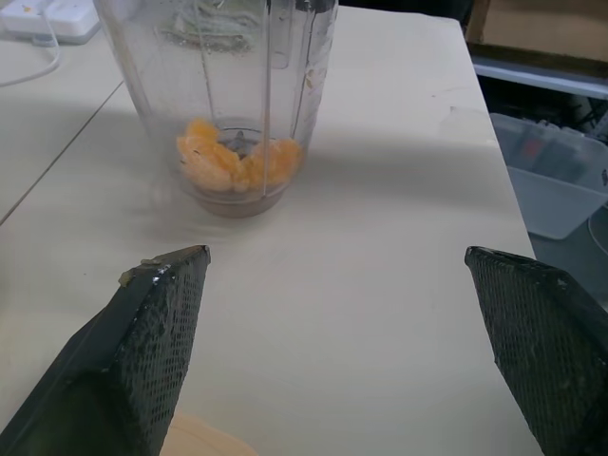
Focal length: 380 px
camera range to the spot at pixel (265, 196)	0.26 metres
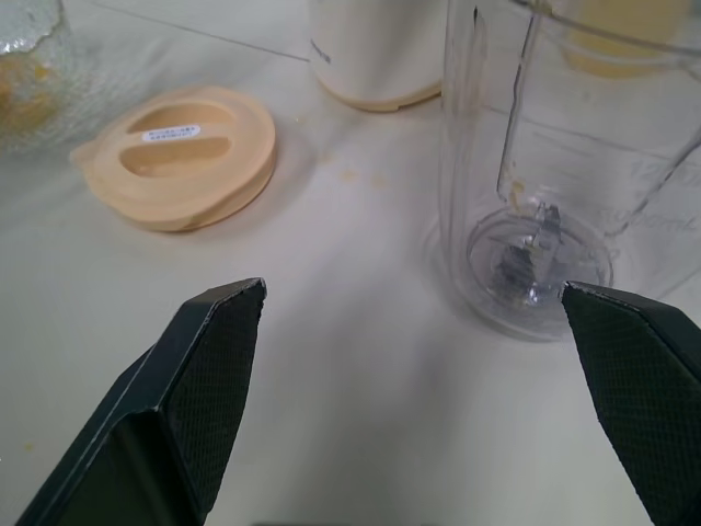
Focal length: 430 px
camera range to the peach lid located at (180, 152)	0.28 metres
